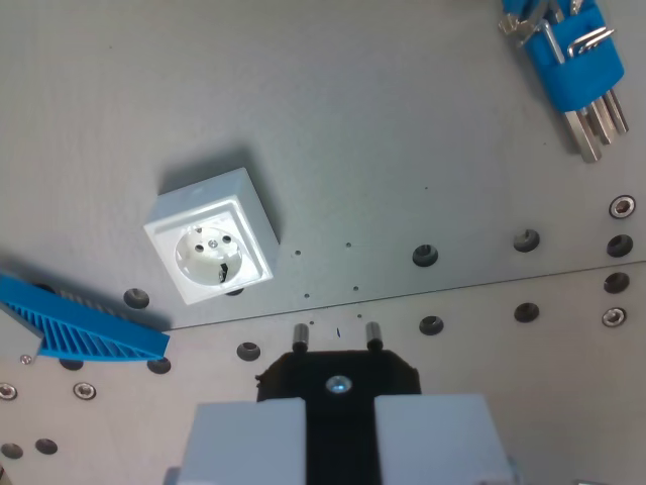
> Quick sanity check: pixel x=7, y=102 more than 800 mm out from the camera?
No.
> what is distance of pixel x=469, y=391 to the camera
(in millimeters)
494 mm.
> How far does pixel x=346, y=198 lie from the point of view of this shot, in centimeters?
41.0 cm.
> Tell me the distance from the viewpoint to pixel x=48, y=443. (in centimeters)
52.1 cm.
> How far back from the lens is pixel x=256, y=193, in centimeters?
40.7 cm.
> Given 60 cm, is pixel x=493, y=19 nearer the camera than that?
Yes.
